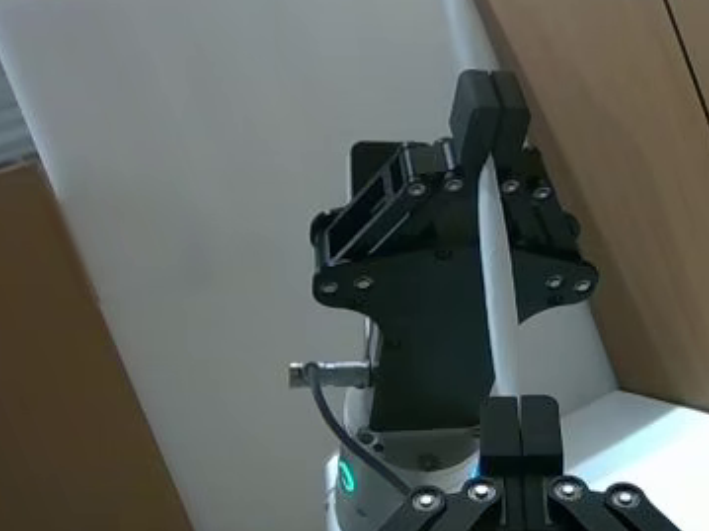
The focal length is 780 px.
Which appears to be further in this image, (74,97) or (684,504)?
(74,97)

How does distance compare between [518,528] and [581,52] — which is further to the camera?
[581,52]

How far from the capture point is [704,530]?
59.8cm

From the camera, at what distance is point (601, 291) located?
36.40 inches

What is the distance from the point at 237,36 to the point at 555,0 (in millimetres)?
349

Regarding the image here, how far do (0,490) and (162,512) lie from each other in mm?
154

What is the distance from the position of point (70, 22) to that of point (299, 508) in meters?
0.573

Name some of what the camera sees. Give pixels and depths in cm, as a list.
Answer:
- straw (500,336): 18.1 cm

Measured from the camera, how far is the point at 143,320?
854 millimetres

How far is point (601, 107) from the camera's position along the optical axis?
765 mm

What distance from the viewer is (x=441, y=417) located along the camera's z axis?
282 mm

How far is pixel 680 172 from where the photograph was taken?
68.5 cm

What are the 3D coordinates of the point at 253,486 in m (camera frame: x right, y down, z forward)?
(-0.107, 0.241, 0.879)

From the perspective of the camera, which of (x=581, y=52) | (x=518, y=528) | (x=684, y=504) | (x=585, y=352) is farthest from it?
(x=585, y=352)

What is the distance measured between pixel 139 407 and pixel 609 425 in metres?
0.513

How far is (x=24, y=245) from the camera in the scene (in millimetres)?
827

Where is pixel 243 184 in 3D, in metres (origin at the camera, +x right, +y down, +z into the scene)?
(-0.118, -0.089, 0.874)

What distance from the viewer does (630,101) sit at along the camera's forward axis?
2.336 feet
